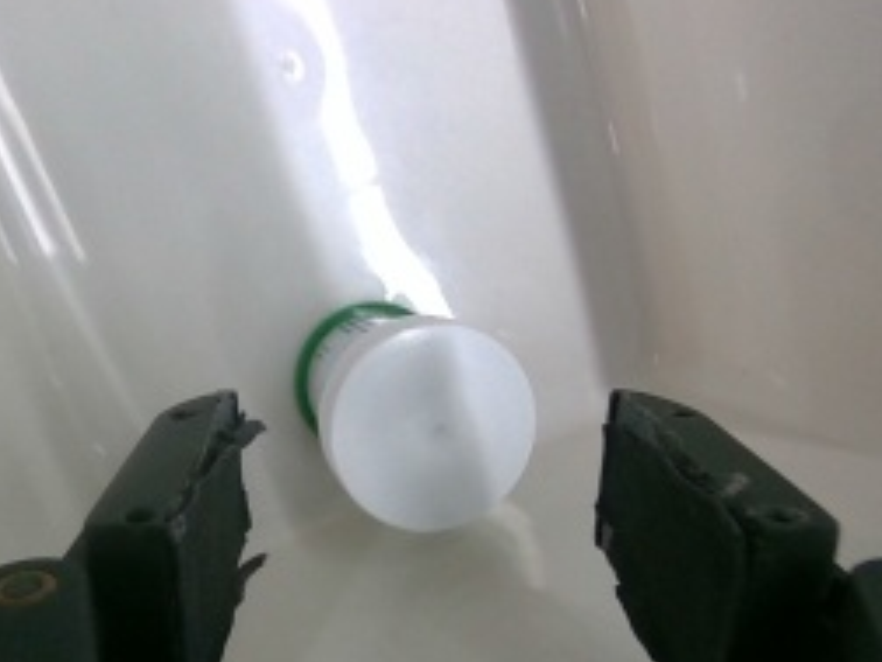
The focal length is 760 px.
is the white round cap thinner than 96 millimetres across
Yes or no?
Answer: Yes.
